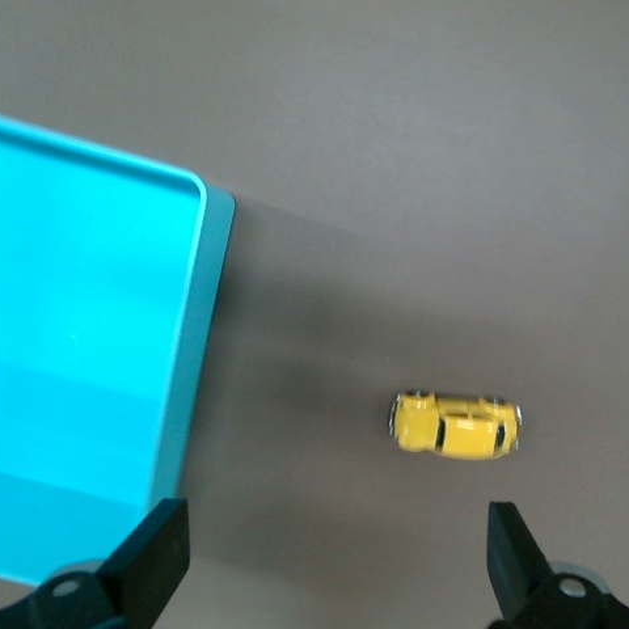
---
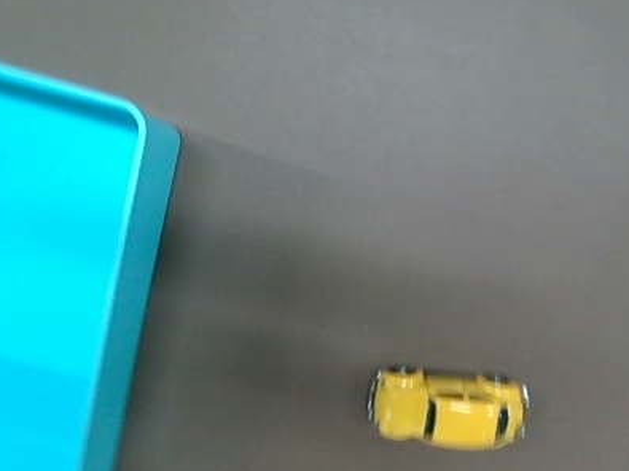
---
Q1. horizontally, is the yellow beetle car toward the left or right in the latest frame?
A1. right

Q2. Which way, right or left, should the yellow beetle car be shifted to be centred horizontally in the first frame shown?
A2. left

